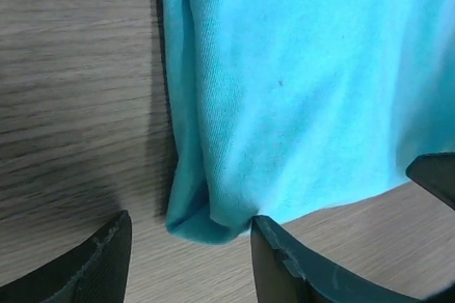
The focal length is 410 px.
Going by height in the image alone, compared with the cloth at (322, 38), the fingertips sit lower.
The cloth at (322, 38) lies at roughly 15.6 cm from the camera.
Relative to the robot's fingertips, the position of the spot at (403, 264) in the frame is lower.
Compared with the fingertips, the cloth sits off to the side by 5.0 cm to the right.
